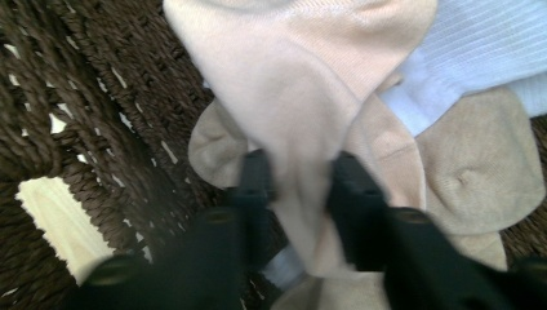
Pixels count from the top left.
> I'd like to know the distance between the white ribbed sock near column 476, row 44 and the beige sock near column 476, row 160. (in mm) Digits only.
50
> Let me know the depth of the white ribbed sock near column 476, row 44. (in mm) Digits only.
119
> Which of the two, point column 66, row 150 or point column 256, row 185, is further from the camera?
point column 66, row 150
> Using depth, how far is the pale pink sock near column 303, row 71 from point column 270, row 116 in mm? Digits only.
19
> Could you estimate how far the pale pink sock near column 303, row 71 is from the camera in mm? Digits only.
90
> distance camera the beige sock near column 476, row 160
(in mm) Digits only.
116
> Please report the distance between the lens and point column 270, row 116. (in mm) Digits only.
96
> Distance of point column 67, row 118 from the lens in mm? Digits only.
115
